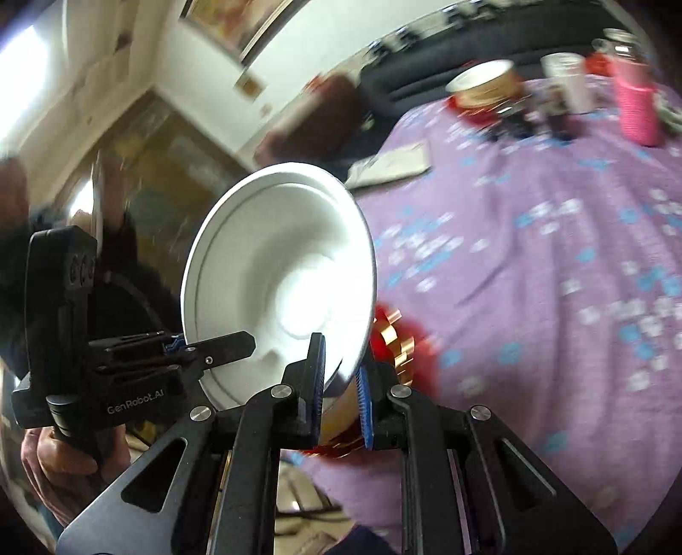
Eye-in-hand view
The distance from the camera to the spot at pixel (417, 203) is 43.5 centimetres.
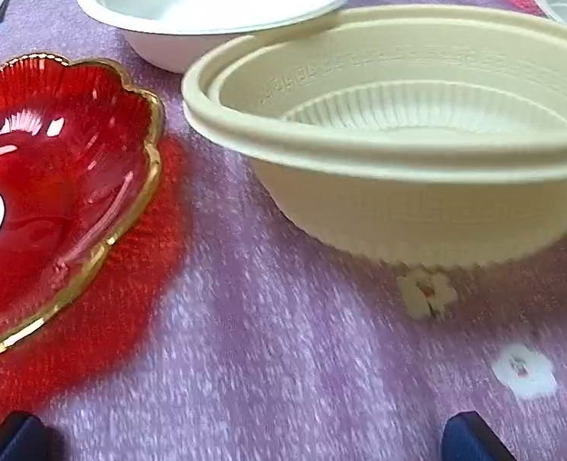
The distance from the camera to the spot at pixel (80, 120) is 17.2 centimetres.
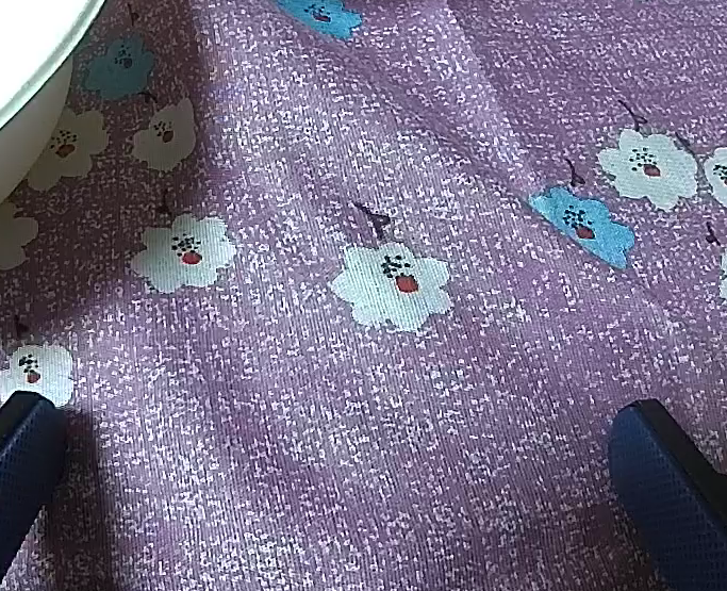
The distance from the camera to the spot at pixel (247, 468) is 11.2 centimetres.
